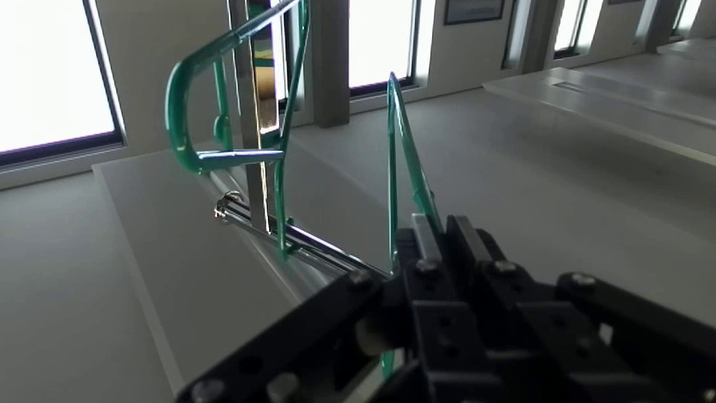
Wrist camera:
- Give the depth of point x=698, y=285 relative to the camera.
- 2.31 metres
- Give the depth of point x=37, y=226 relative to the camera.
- 2.65 metres
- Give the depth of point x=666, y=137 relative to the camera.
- 2.91 metres
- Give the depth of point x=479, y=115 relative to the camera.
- 4.51 metres
